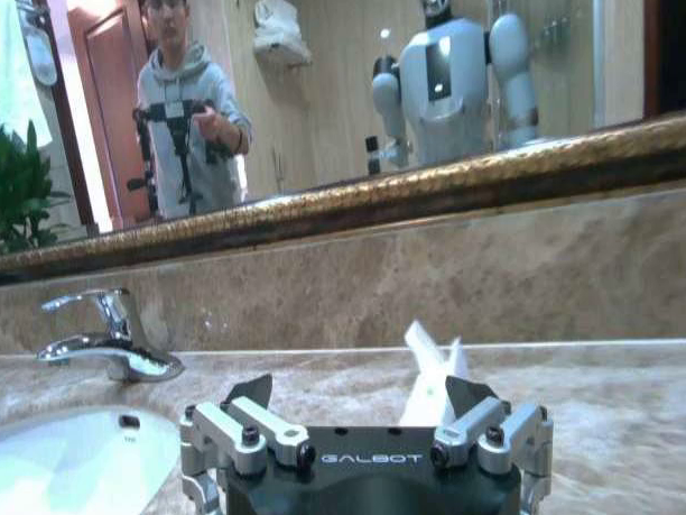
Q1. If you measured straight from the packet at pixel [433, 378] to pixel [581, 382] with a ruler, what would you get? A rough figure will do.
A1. I'd say 15 centimeters.

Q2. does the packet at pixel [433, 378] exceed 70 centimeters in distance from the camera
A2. No.

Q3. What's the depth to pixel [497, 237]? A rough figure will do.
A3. I'd estimate 44 centimeters.

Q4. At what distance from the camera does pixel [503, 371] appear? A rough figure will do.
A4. Close to 40 centimeters.

